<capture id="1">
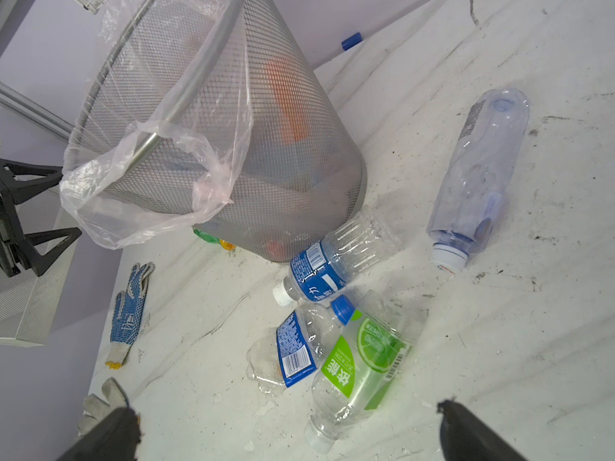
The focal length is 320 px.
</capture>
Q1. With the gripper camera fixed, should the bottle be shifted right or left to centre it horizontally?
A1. left

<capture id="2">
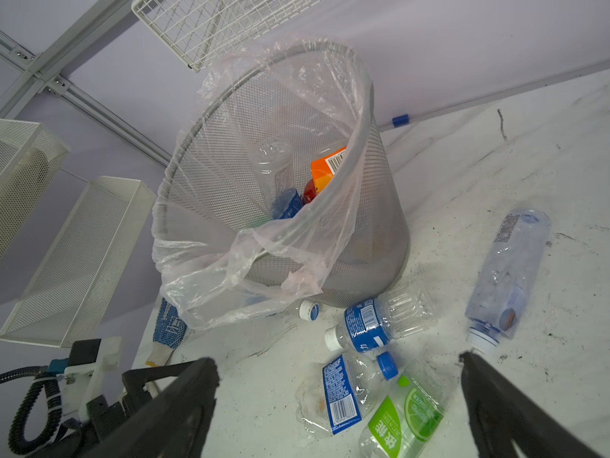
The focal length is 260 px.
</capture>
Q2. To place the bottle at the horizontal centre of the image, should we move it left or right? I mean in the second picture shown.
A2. left

